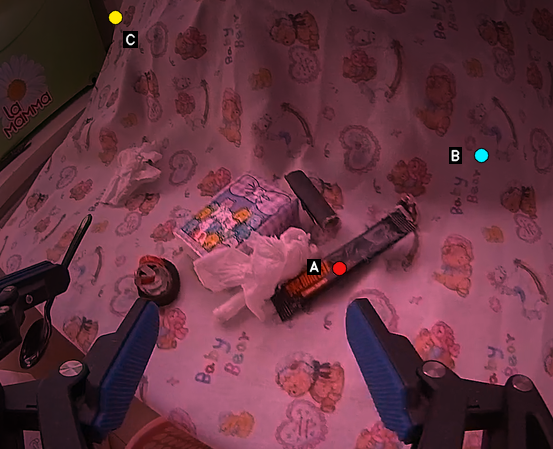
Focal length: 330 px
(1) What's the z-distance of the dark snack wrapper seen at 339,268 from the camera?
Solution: 0.194 m
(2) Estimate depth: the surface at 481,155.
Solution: 0.201 m
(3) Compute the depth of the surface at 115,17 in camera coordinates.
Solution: 0.495 m
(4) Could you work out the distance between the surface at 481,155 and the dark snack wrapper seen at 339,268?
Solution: 0.135 m
